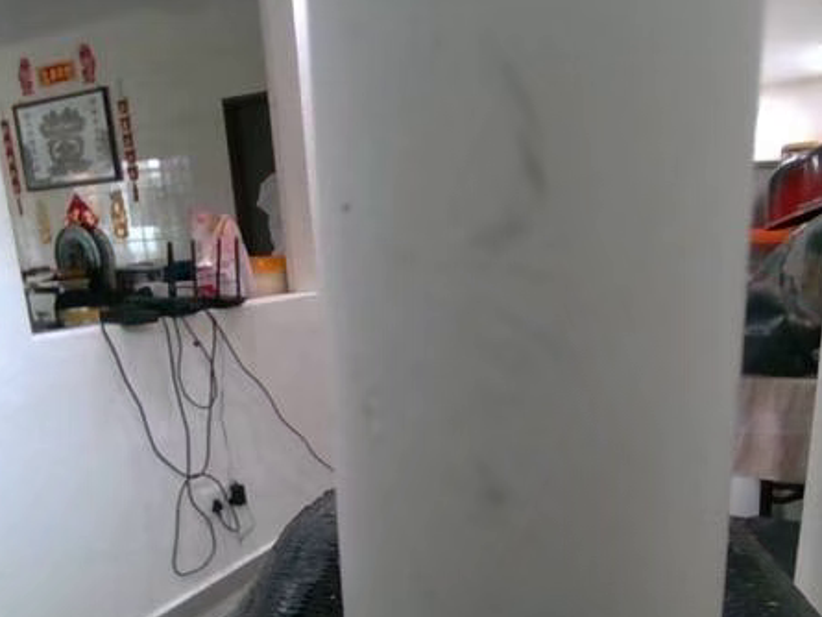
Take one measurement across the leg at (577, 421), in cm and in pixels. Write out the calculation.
Physical span ≈ 3.3 cm
Endpoints: (338, 421), (734, 421)
Apparent span = 734 − 338 = 396 px
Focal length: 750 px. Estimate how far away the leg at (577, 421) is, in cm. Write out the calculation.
Depth = focal length × physical span / apparent span = 750 × 3.3 / 396 = 6.2 cm
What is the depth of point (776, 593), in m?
0.07
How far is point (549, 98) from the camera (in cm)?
5.7
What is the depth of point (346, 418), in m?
0.06
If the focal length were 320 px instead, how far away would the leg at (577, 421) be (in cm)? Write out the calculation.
Depth = focal length × physical span / apparent span = 320 × 3.3 / 396 = 2.7 cm
